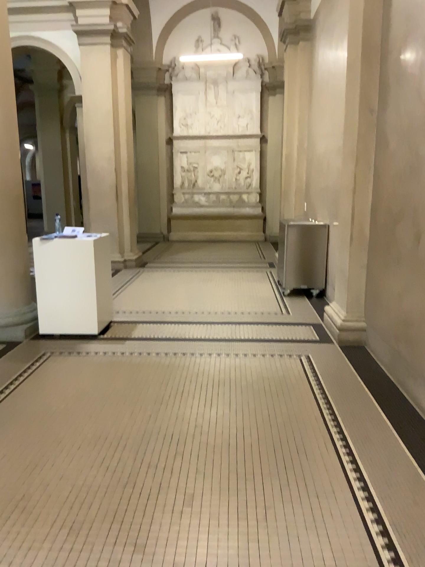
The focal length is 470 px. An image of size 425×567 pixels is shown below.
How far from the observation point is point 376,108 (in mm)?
4160

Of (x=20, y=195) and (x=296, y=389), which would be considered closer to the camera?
(x=296, y=389)

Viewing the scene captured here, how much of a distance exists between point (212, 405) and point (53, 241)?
2.43 m

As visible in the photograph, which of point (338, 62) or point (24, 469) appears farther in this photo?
point (338, 62)

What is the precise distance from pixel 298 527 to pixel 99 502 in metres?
0.94

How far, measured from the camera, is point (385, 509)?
7.26ft

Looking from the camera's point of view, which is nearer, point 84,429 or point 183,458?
point 183,458

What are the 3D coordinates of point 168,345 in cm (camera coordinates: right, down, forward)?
(-42, 66, 460)

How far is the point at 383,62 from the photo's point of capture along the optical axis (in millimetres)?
4031

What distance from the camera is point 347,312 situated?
4676 mm

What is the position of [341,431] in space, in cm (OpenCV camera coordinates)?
(80, 95, 291)

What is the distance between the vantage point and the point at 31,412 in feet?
10.4

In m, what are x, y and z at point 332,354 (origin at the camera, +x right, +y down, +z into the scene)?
(1.10, 0.70, 4.33)

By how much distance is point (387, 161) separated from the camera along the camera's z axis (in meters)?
3.88

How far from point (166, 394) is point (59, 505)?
1296 millimetres

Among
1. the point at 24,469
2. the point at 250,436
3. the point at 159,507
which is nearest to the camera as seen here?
the point at 159,507

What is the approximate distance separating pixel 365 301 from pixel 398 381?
42.2 inches

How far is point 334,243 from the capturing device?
4.77 meters

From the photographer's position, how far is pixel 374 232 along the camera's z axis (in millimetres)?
4273

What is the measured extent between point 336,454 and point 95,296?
9.53ft

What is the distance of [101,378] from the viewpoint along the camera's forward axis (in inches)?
147

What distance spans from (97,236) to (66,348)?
3.71 feet

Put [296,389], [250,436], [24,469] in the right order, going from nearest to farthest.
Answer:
1. [24,469]
2. [250,436]
3. [296,389]
